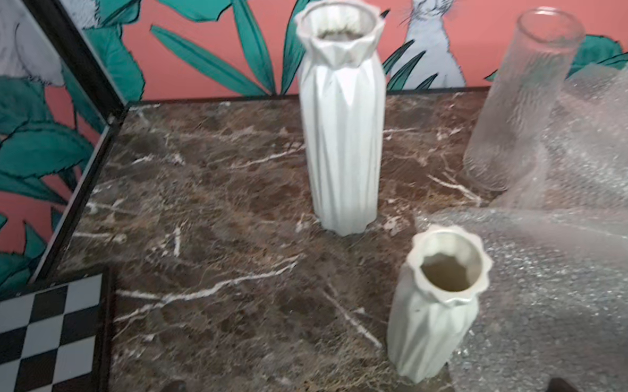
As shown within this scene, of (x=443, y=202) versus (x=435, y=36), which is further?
(x=435, y=36)

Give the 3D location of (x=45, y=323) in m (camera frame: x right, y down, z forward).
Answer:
(-0.258, 0.118, 0.394)

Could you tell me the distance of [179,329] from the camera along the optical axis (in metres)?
0.401

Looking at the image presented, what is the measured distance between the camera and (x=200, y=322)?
403 mm

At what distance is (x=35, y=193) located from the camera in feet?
1.719

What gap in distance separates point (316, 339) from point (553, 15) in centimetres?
40.1

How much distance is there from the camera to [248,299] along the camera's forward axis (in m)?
0.411

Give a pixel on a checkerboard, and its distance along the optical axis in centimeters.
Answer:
(13,383), 36.4 centimeters

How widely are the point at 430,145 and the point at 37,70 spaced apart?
55.3 centimetres

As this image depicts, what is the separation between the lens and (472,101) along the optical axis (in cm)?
56.6

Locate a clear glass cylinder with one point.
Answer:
[520, 102]

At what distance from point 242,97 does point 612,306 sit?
1.980 feet

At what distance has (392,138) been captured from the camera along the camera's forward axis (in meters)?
0.534

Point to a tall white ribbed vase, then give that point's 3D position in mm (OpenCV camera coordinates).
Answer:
(340, 118), at (25, -62, 303)

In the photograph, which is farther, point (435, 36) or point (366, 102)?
point (435, 36)

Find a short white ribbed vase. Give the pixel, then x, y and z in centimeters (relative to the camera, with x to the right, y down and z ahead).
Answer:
(438, 312), at (8.1, 7.0, 22.0)

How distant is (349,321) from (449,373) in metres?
0.111

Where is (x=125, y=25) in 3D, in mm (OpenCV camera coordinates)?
(-269, -234, 571)

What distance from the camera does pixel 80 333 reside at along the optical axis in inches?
15.05

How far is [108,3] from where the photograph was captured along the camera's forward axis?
1.799 feet

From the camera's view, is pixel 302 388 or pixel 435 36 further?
pixel 435 36
